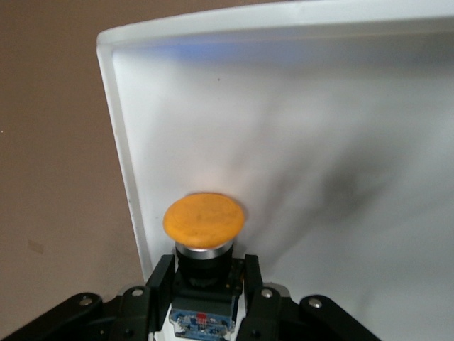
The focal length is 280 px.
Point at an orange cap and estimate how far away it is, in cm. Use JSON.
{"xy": [202, 220], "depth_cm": 14.4}
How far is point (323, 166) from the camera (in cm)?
16.4
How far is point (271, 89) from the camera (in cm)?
14.7
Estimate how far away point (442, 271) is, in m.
0.19
